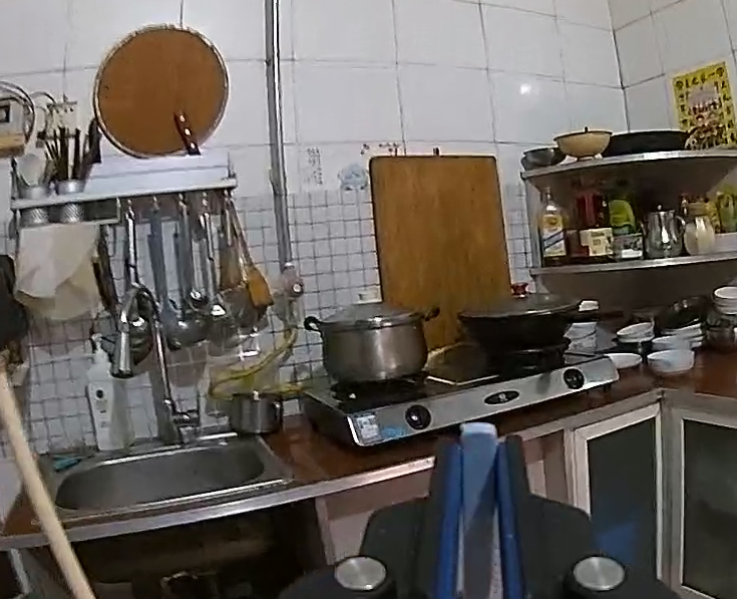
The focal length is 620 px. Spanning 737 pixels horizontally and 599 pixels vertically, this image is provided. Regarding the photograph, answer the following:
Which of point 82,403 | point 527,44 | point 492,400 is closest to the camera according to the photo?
point 492,400

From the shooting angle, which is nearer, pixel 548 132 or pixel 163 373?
pixel 163 373

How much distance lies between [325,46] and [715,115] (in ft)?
4.204

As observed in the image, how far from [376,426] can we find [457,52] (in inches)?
49.86

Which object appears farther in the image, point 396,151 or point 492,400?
point 396,151

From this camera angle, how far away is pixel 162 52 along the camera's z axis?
1.516m

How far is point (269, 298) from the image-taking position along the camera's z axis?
1586 mm

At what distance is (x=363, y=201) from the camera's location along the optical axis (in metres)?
1.758

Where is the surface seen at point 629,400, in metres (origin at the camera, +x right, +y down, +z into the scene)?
(0.625, 0.250, 1.391)

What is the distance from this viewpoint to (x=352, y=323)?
1356 millimetres

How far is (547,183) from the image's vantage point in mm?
1935

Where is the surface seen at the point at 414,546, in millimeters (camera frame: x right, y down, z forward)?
(6, 37, 87)

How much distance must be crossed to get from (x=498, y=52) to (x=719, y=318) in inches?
44.84

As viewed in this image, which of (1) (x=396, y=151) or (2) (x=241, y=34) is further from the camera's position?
(1) (x=396, y=151)

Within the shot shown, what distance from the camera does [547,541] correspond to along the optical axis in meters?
0.084

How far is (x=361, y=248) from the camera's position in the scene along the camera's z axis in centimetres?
175.3

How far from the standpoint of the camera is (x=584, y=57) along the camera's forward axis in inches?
81.67

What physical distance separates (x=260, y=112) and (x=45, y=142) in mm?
598

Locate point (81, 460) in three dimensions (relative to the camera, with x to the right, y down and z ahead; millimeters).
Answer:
(-703, 378, 1345)

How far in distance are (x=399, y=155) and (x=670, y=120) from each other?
3.281ft

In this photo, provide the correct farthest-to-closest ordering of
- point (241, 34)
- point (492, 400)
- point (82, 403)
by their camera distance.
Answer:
point (241, 34) → point (82, 403) → point (492, 400)

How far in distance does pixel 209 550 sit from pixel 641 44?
2152mm

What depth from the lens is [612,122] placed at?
2.118 meters
